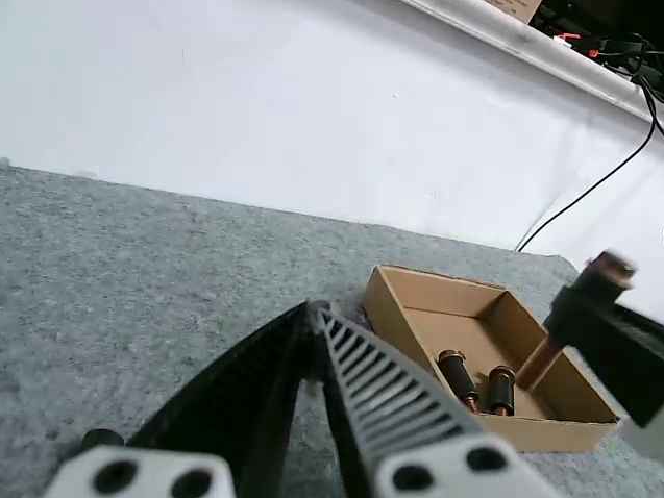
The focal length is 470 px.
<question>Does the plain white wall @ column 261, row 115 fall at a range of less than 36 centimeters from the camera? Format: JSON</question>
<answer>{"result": false}</answer>
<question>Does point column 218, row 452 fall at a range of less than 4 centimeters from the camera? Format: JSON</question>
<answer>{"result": false}</answer>
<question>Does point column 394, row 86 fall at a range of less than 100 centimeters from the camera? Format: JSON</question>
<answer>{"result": true}</answer>
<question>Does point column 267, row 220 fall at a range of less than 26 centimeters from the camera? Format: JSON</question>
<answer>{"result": false}</answer>
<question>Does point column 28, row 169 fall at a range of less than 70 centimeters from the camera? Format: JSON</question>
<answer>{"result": true}</answer>
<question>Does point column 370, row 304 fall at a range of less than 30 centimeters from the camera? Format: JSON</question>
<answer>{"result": false}</answer>
